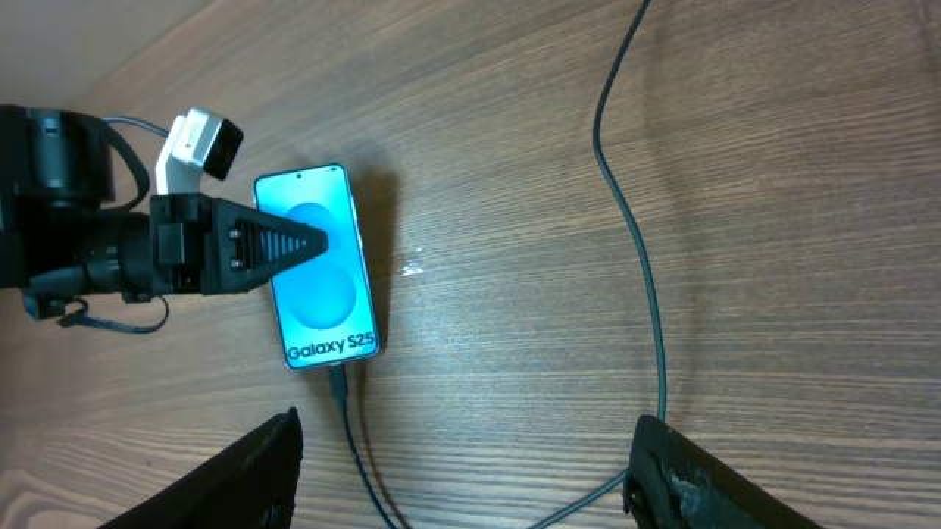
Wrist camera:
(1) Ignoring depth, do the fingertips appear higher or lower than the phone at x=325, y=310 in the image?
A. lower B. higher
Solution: A
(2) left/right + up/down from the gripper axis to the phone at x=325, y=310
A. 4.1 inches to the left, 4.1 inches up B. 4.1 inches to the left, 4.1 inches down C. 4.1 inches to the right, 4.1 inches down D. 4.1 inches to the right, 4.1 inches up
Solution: B
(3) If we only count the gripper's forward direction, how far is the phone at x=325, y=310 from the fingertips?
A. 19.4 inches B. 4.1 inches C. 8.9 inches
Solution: C
